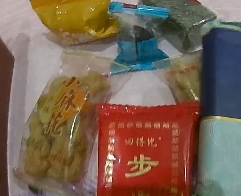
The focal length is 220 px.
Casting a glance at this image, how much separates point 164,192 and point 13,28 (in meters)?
0.20

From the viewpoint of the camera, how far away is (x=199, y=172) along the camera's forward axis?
100mm

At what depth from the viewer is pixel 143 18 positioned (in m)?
0.15

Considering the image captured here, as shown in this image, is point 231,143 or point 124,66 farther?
point 124,66

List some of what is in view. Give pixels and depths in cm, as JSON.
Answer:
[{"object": "grey-green packet", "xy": [176, 12], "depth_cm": 14.6}, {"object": "orange packet", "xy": [77, 12], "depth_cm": 15.1}, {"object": "blue candy", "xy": [139, 48], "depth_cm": 15.7}]

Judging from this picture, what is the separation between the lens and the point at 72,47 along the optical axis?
17.4 cm

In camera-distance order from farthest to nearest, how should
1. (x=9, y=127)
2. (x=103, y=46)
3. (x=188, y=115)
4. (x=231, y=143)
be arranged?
(x=103, y=46) → (x=9, y=127) → (x=188, y=115) → (x=231, y=143)

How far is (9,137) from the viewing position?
0.467 ft

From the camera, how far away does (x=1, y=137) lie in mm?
135

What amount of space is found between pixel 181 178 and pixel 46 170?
0.08m

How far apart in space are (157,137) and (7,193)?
10.3 cm

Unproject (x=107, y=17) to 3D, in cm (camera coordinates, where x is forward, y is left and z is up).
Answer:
(15.9, 1.1, 6.1)

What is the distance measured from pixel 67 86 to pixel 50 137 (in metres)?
0.03

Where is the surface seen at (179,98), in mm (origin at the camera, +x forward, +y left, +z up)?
(139, -37, 1)

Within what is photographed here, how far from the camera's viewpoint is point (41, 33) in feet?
0.62

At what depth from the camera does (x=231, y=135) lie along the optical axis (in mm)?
97

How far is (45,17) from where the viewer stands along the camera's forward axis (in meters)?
0.16

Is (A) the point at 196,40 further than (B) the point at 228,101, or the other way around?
(A) the point at 196,40
